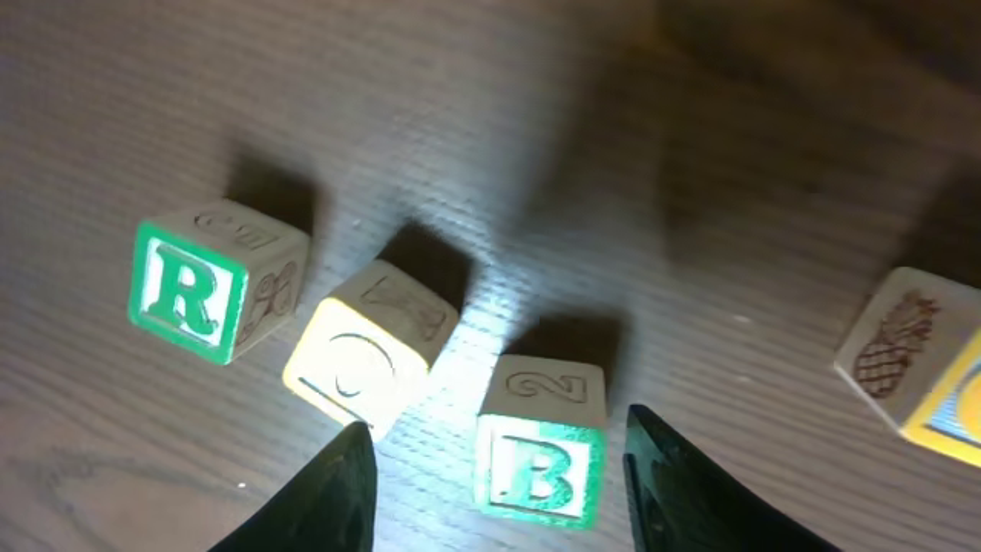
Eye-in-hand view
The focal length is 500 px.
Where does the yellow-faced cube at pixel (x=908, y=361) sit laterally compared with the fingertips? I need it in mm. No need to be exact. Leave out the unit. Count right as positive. 89
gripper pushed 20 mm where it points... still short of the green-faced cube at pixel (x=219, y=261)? Yes.
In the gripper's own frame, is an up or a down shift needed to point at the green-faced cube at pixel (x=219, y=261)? up
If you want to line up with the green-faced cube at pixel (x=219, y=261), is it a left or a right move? left
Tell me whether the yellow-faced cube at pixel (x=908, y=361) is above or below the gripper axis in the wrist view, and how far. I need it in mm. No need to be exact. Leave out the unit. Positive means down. -12
